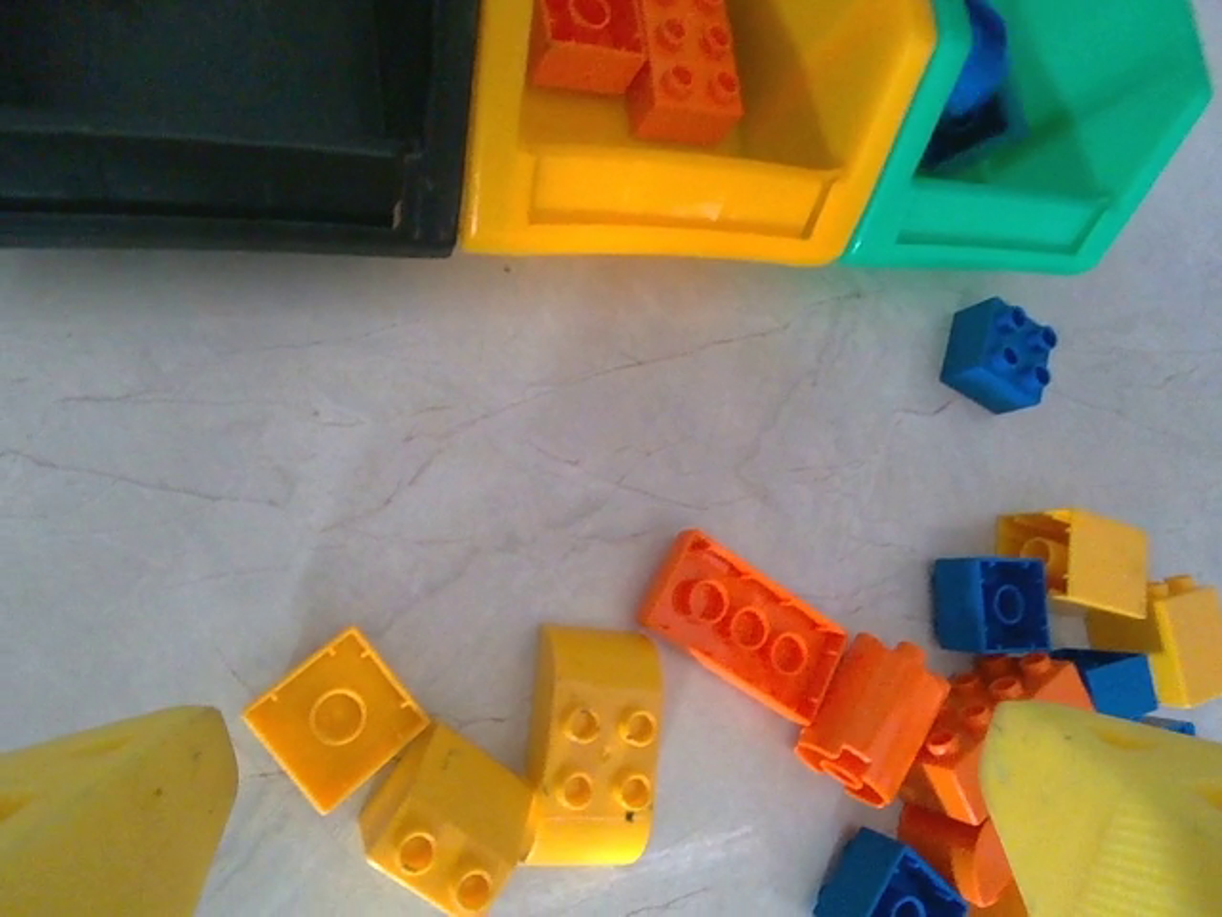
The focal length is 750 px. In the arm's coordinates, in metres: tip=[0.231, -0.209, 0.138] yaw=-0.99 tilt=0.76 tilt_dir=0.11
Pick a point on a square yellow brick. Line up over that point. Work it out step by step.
Square yellow brick: at (340, 715)
Going straight down, the gripper lands at: (426, 679)
Offset right in the picture: about -0.022 m
Offset up in the picture: about -0.007 m
Picture right, in the arm's axes = (cos(yaw), sin(yaw)) = (cos(-0.99), sin(-0.99)) = (0.549, -0.836)
Picture up, in the arm's axes = (-sin(yaw), cos(yaw)) = (0.836, 0.549)
Move = offset right * picture right + offset up * picture up = -0.022 * (0.549, -0.836) + (-0.007) * (0.836, 0.549) = (-0.018, 0.015) m
Goal = tip + move = (0.231, -0.209) + (-0.018, 0.015) = (0.213, -0.194) m
Length of the move = sqrt((-0.018)^2 + 0.015^2) = 0.023 m
Lined up to begin with (within 0.02 m)? 0.023 >= 0.02, so no
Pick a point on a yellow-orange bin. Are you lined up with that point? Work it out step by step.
Yellow-orange bin: at (562, 182)
Going straight down, the gripper lands at: (426, 679)
Offset right in the picture: about 0.019 m
Offset up in the picture: about 0.124 m
Picture right, in the arm's axes = (cos(yaw), sin(yaw)) = (cos(-0.99), sin(-0.99)) = (0.549, -0.836)
Picture up, in the arm's axes = (-sin(yaw), cos(yaw)) = (0.836, 0.549)
Move = offset right * picture right + offset up * picture up = 0.019 * (0.549, -0.836) + 0.124 * (0.836, 0.549) = (0.114, 0.052) m
Goal = tip + move = (0.231, -0.209) + (0.114, 0.052) = (0.345, -0.157) m
Length of the move = sqrt(0.114^2 + 0.052^2) = 0.125 m
Lined up (within 0.02 m)? 0.125 >= 0.02, so no
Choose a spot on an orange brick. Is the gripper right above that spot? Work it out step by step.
Orange brick: at (863, 740)
Going straight down, the gripper lands at: (426, 679)
Offset right in the picture: about 0.119 m
Offset up in the picture: about -0.019 m
Picture right, in the arm's axes = (cos(yaw), sin(yaw)) = (cos(-0.99), sin(-0.99)) = (0.549, -0.836)
Picture up, in the arm's axes = (-sin(yaw), cos(yaw)) = (0.836, 0.549)
Move = offset right * picture right + offset up * picture up = 0.119 * (0.549, -0.836) + (-0.019) * (0.836, 0.549) = (0.049, -0.110) m
Goal = tip + move = (0.231, -0.209) + (0.049, -0.110) = (0.280, -0.319) m
Length of the move = sqrt(0.049^2 + (-0.110)^2) = 0.120 m
Lined up (within 0.02 m)? 0.120 >= 0.02, so no
